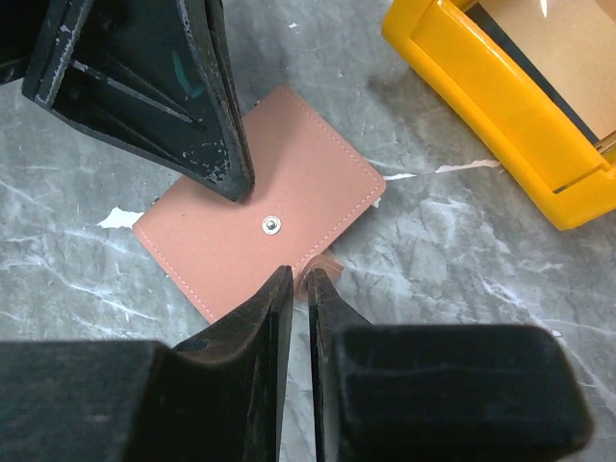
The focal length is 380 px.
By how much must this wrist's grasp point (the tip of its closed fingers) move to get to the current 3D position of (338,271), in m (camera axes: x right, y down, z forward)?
(0.014, 0.004, 0.035)

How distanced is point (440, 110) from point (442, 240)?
0.07 m

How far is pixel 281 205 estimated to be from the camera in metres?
0.18

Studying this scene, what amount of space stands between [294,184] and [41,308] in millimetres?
161

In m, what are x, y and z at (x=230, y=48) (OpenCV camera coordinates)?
(-0.047, -0.100, 0.210)

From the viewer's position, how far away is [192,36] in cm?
12.2

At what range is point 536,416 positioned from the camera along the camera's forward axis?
2.9 cm

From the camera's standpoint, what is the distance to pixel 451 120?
0.19 meters

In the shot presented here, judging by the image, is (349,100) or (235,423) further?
(349,100)

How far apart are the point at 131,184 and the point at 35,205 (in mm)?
61

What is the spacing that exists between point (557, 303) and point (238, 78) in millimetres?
198

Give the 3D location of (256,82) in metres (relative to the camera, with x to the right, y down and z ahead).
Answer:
(-0.032, -0.079, 0.205)

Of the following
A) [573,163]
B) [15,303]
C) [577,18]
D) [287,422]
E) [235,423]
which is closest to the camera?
[235,423]

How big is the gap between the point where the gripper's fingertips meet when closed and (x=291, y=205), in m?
0.04

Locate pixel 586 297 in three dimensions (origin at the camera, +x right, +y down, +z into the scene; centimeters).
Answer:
(12.6, 3.2, 17.3)

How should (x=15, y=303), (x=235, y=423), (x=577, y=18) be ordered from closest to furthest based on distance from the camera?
(x=235, y=423)
(x=577, y=18)
(x=15, y=303)

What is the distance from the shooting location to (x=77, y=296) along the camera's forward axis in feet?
0.68

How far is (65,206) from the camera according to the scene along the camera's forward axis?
0.21 metres

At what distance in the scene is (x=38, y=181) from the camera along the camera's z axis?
21.8 cm

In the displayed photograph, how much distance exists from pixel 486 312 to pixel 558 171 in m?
0.07

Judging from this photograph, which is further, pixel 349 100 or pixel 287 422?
pixel 349 100

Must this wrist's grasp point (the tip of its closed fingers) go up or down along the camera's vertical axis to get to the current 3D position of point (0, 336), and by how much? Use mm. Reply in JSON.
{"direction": "down", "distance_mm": 44}

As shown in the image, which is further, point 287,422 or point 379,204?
point 379,204

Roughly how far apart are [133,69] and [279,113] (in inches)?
2.69

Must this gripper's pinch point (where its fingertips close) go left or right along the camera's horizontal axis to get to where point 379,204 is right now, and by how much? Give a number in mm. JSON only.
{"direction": "right", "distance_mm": 35}

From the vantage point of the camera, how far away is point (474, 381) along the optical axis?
31 mm

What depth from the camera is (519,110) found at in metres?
0.15
